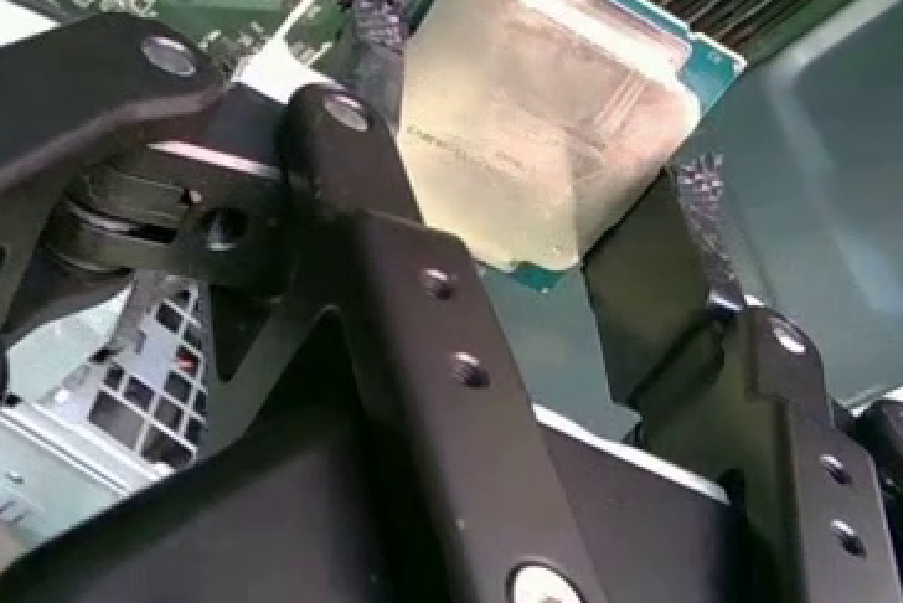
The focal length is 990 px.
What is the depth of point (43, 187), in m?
0.085
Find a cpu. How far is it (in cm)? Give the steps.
Pixel: (544, 112)
Edges: (407, 37), (648, 180)
Size in the image = √((648 − 407)² + (180 − 37)²) = 280 px
Real size ≈ 4.2 cm
Depth = focal length × real size / size in the image = 990 × 4.2 / 280 = 14.8 cm
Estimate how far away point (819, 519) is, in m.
0.086
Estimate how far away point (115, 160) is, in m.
0.097
